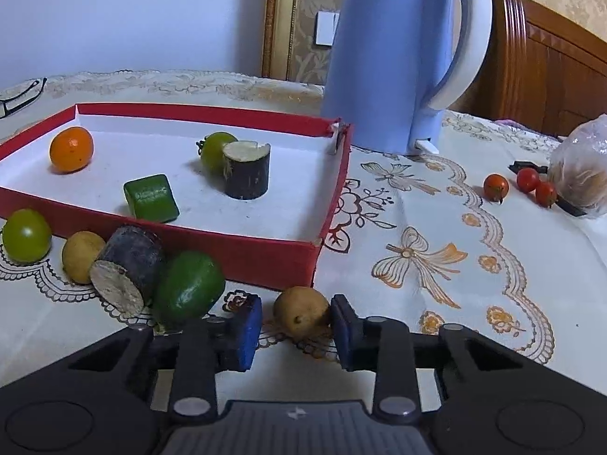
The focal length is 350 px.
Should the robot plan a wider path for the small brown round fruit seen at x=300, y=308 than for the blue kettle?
no
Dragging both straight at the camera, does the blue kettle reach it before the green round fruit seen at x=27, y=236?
no
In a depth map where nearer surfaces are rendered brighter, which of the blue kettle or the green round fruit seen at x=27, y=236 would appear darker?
the blue kettle
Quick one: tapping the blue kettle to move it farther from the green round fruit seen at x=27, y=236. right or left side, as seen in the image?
left
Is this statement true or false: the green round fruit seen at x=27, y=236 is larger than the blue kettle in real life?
false
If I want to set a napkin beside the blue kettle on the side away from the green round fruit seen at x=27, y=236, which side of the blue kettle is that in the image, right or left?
right
